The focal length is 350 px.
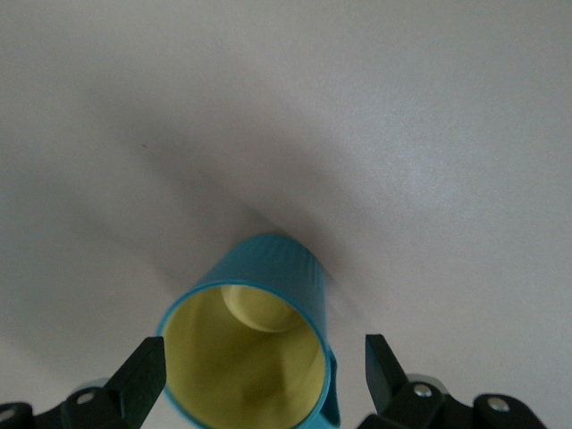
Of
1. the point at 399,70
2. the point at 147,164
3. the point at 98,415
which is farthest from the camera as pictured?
the point at 147,164

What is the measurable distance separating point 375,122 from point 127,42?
0.522ft

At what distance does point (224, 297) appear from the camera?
23.2 centimetres

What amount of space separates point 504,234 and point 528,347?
0.08m

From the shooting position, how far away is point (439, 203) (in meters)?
0.21

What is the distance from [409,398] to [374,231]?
12.7 centimetres

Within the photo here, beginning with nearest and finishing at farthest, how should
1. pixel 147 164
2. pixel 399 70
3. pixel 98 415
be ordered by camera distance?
1. pixel 98 415
2. pixel 399 70
3. pixel 147 164

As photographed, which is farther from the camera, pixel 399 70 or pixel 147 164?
pixel 147 164

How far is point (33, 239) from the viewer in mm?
244

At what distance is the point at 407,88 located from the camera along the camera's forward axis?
0.20 metres

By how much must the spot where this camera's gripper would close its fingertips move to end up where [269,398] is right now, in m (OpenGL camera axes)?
(0.001, -0.036, -0.016)

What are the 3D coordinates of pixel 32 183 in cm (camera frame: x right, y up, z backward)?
(-17.5, 2.2, -23.5)

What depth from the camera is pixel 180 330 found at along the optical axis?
18.4 cm

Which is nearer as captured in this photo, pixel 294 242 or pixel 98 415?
pixel 98 415

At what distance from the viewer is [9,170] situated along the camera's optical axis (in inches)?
9.23

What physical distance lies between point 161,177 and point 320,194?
0.10 m

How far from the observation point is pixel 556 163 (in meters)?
0.20

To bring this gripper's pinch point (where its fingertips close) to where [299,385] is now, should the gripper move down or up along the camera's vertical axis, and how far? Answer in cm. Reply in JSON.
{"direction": "down", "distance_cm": 2.9}

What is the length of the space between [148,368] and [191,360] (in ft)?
0.18

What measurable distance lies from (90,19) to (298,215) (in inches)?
6.90

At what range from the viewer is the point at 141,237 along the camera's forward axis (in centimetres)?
23.5

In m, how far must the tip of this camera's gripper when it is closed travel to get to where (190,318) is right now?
0.06

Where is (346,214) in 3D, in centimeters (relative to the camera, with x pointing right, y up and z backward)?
(3.7, 0.1, -21.9)

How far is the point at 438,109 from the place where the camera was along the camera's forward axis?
0.658 feet

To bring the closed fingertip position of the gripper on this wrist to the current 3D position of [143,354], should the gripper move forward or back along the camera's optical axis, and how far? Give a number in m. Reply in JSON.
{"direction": "back", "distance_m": 0.033}

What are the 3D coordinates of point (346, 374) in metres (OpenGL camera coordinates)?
(0.041, -0.111, -0.242)

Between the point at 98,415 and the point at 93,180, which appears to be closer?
the point at 98,415
